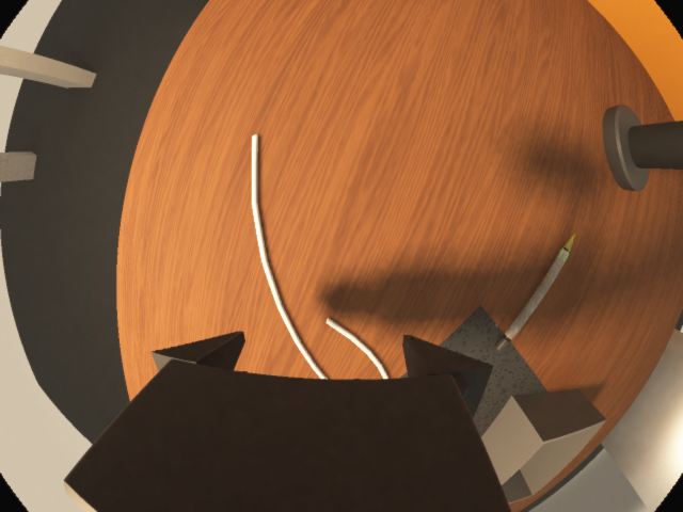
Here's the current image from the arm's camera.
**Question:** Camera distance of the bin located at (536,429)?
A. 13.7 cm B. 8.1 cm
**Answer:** A.

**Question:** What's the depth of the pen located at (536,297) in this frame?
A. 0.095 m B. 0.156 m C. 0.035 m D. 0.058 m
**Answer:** B.

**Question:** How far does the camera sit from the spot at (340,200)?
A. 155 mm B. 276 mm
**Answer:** A.

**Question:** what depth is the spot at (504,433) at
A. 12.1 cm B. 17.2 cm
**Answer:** B.

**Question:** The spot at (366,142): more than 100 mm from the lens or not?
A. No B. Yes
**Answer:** B.

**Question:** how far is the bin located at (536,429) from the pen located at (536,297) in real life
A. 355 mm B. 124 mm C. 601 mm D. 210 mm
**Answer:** B.

